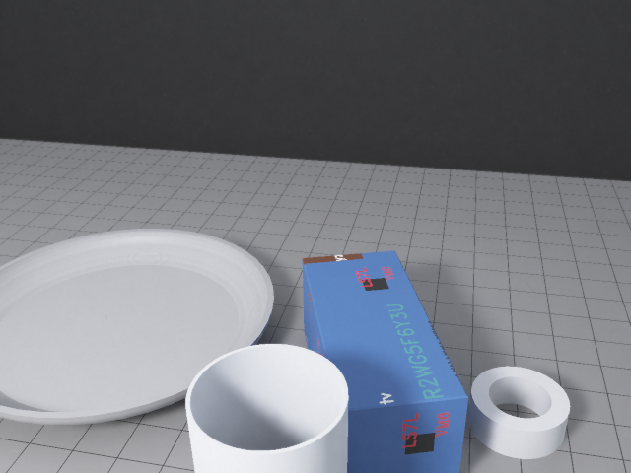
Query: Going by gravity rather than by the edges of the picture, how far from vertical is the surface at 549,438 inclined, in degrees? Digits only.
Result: 0
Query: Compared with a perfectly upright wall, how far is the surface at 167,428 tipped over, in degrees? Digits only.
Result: 90
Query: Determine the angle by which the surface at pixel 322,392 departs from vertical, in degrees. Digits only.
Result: 0
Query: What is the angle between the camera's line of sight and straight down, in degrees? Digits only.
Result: 62
